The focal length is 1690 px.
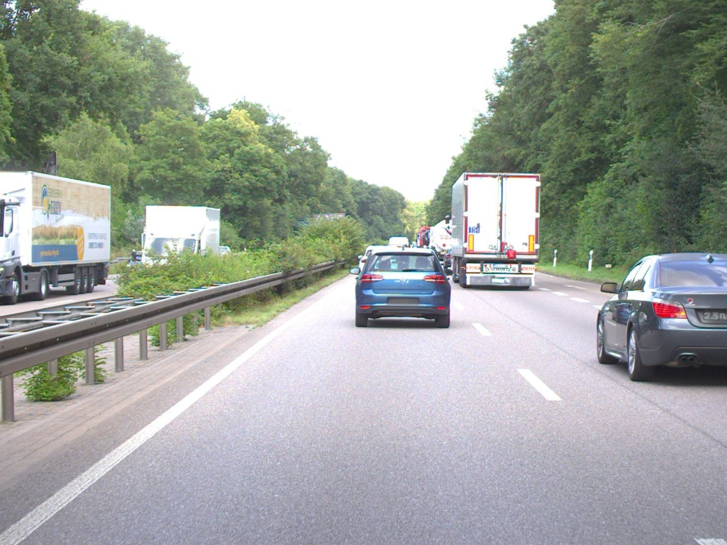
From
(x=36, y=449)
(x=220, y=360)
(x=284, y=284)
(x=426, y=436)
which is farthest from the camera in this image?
(x=284, y=284)

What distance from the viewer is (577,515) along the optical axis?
375 inches

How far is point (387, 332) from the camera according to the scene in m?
28.4

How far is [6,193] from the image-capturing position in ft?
166

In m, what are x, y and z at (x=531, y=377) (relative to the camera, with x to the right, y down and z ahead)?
(1.94, 1.20, 19.42)

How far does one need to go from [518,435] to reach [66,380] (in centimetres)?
522

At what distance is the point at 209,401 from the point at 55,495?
593cm

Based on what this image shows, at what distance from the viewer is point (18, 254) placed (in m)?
49.8

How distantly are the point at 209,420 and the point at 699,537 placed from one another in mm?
6390

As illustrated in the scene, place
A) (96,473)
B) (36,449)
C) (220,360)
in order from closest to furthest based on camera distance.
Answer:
(96,473), (36,449), (220,360)

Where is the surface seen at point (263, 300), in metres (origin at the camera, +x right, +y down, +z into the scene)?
(-2.12, 0.58, 35.63)

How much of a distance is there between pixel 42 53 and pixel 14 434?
212ft

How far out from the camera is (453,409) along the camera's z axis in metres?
15.6

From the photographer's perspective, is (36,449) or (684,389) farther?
(684,389)

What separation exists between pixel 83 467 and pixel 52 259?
4172 centimetres

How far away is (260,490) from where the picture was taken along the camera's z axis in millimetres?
10467

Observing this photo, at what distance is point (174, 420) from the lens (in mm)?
14440

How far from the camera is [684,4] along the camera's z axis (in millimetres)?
60838

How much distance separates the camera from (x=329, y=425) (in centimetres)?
1421

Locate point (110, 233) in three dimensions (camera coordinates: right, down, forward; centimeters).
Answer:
(-925, -142, 6183)

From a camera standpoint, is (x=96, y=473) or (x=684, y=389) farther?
(x=684, y=389)

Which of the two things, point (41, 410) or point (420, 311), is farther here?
point (420, 311)

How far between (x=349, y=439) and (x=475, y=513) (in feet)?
12.0
